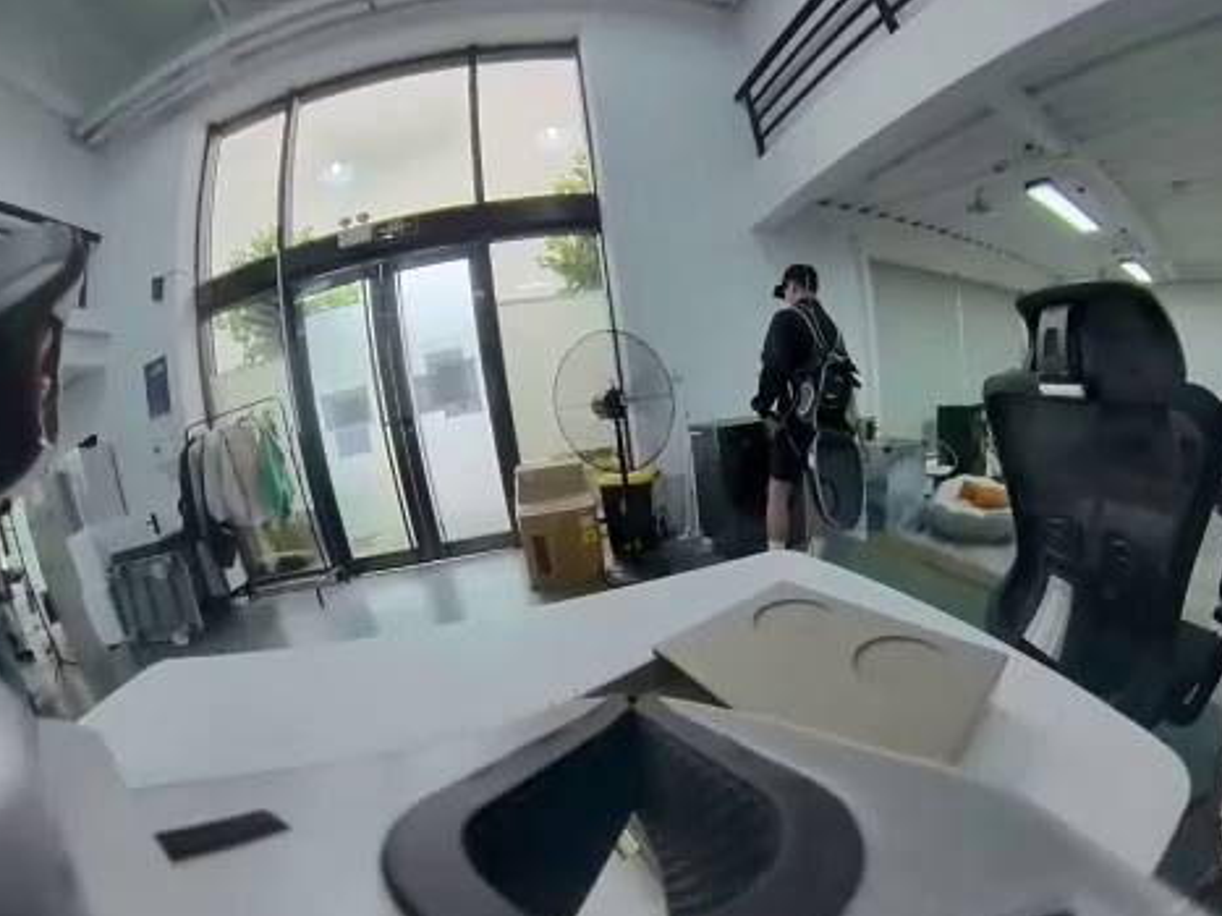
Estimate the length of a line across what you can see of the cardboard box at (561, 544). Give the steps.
Actual size: about 46.5 cm
Opposite edges: (524, 550), (599, 538)
Size in the image = sqrt((599 - 524)^2 + (550 - 538)^2) = 76 px
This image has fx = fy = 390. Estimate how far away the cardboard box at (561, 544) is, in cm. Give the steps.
Distance = focal length * actual size / size in the image = 390 * 46.5 / 76 = 238.6 cm
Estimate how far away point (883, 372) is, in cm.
330.2
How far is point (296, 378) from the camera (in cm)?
243.0
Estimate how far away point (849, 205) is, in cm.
263.7
